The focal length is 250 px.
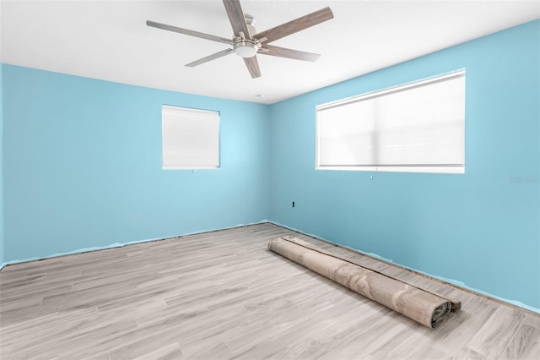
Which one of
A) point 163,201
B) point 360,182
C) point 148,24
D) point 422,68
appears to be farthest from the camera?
point 163,201

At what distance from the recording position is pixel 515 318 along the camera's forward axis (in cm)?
211

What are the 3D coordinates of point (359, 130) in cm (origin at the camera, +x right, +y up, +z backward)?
(136, 75, -381)

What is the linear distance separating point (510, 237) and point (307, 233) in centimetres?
281

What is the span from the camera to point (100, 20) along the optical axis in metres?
2.22

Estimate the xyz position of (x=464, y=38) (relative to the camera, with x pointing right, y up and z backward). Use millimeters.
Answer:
(1971, 1432, -2527)

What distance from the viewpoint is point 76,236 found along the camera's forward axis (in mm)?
3633

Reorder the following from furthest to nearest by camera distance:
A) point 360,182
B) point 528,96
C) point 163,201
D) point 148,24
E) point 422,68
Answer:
1. point 163,201
2. point 360,182
3. point 422,68
4. point 528,96
5. point 148,24

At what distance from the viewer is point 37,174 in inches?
133

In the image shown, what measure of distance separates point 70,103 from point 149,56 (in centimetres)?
160

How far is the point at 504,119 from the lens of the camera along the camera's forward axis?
92.7 inches

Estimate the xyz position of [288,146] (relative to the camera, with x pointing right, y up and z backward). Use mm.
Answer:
(382, 670, -5016)

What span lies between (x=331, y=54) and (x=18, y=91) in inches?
158

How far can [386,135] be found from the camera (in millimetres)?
3451

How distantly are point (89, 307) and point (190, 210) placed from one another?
2.43m

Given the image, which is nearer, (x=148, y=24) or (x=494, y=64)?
(x=148, y=24)

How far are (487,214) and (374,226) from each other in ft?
4.18

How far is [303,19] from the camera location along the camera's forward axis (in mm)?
1813

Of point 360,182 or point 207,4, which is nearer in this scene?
point 207,4

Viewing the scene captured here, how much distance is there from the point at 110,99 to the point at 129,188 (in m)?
1.41

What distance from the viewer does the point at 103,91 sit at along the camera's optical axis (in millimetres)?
3771

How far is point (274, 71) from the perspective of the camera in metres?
3.46

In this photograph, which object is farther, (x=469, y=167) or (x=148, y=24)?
(x=469, y=167)
